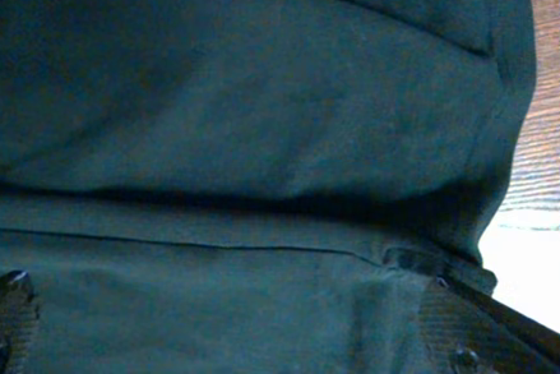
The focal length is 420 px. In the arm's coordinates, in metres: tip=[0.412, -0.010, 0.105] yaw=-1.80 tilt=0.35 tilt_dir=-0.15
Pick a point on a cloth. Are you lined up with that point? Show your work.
Cloth: at (188, 120)
Where the gripper would land: (235, 194)
Offset right in the picture ≈ -0.024 m
Offset up in the picture ≈ 0.037 m
Picture right, in the arm's axes = (cos(yaw), sin(yaw)) = (cos(-1.80), sin(-1.80)) = (-0.227, -0.974)
Picture up, in the arm's axes = (-sin(yaw), cos(yaw)) = (0.974, -0.227)
Move = offset right × picture right + offset up × picture up = -0.024 × (-0.227, -0.974) + 0.037 × (0.974, -0.227) = (0.041, 0.015) m
Target = tip + move = (0.412, -0.010) + (0.041, 0.015) = (0.453, 0.005) m
Distance to move = √(0.041² + 0.015²) = 0.044 m
Lined up (within 0.02 m)? 0.044 ≥ 0.02, so no
